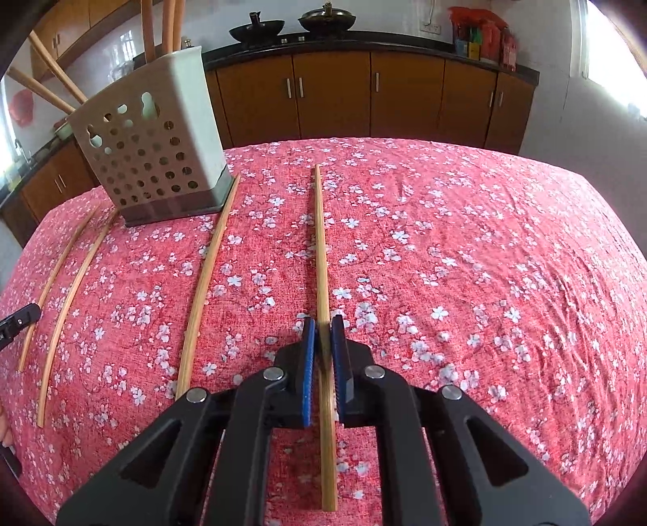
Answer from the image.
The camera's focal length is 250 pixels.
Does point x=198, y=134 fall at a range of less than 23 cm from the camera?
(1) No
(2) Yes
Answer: (2)
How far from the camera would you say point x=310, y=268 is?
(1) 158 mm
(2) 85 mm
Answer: (1)
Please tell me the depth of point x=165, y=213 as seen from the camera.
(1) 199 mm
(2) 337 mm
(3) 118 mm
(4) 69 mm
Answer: (1)
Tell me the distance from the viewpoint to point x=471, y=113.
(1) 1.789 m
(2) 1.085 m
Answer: (2)
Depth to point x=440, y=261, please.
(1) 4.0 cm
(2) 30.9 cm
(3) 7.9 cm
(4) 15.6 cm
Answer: (4)
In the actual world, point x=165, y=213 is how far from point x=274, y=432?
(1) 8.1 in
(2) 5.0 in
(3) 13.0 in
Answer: (1)
